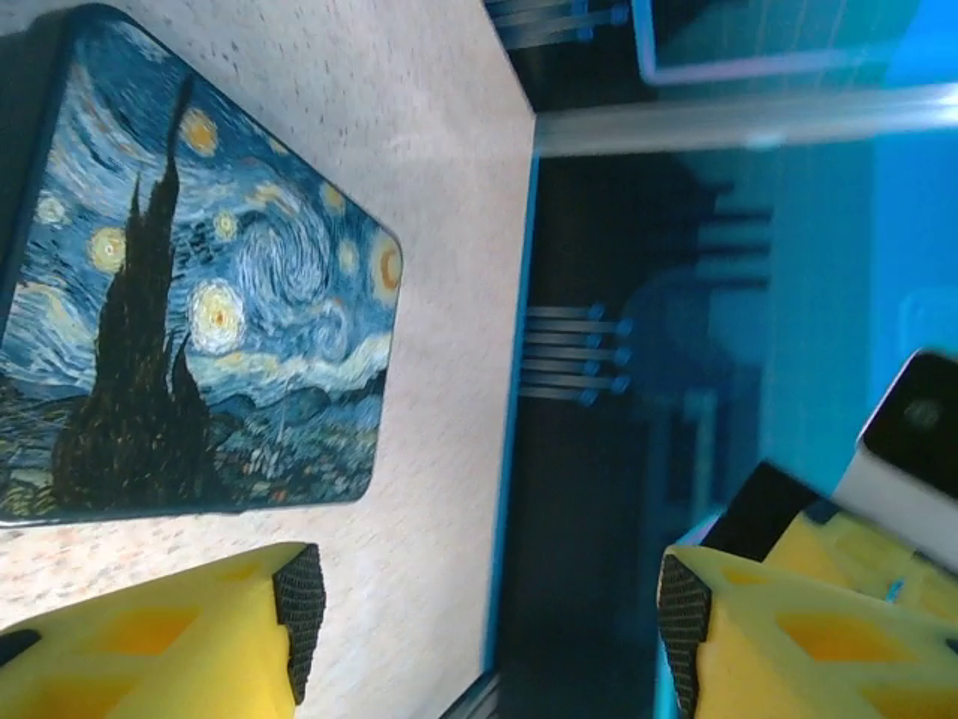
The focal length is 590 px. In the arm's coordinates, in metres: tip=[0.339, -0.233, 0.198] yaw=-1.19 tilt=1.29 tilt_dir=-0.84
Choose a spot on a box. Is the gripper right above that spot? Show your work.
Box: pixel (196, 286)
Where the gripper would land: (9, 492)
Error right in the image ~ 0.056 m
Error up in the image ~ 0.045 m
Image right, in the arm's axes = (cos(yaw), sin(yaw)) = (cos(-1.19), sin(-1.19)) = (0.372, -0.928)
Image up, in the arm's axes = (-sin(yaw), cos(yaw)) = (0.928, 0.372)
Move = error right * image right + error up * image up = 0.056 * (0.372, -0.928) + 0.045 * (0.928, 0.372) = (0.063, -0.035) m
New position = tip + move = (0.339, -0.233) + (0.063, -0.035) = (0.402, -0.268) m
Distance to move = sqrt(0.063**2 + (-0.035)**2) = 0.072 m
Lined up (within 0.02 m)? 0.072 >= 0.02, so no
